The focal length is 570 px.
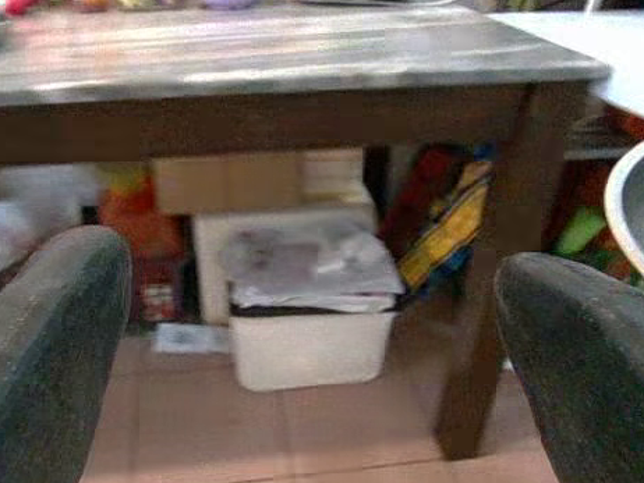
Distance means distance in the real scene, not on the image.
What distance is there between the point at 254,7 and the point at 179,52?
11.94 inches

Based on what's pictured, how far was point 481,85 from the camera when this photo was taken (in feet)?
2.059

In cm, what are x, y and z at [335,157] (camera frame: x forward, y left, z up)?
(121.7, -2.8, 18.0)

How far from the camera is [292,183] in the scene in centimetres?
116.8

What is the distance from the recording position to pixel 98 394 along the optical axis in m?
0.085

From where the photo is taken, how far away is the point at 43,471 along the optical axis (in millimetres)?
65

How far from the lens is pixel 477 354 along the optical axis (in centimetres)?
89.4

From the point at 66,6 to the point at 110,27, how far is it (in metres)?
0.199

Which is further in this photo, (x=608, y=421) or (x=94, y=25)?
(x=94, y=25)

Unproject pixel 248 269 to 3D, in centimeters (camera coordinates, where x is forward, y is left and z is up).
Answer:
(105.3, 13.5, -5.1)

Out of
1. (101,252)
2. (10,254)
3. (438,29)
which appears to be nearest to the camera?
(101,252)

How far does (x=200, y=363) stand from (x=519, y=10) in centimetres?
97.6

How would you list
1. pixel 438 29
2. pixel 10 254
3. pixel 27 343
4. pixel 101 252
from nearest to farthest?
pixel 27 343 < pixel 101 252 < pixel 438 29 < pixel 10 254

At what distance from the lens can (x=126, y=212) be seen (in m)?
1.155

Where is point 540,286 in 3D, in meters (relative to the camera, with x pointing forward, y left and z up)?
(0.092, -0.034, -0.007)

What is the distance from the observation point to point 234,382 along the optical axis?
116.6 cm

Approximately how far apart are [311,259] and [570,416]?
1.001 meters

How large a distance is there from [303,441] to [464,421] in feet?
0.948

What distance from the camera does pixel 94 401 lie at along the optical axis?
0.269 ft

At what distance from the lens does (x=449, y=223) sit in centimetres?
109.9

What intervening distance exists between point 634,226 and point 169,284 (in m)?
1.102

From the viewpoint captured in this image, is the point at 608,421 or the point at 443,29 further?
the point at 443,29

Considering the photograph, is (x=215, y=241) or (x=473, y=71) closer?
(x=473, y=71)
